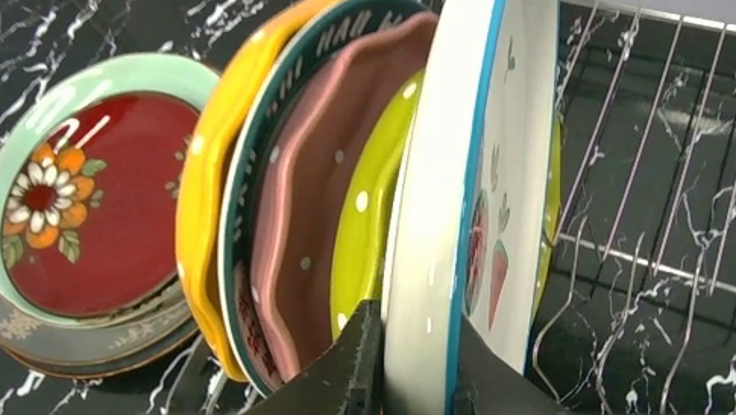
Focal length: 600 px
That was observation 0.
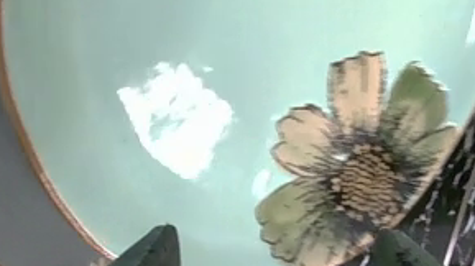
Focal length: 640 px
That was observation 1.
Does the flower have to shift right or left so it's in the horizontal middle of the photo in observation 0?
Right.

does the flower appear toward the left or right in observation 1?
Right.

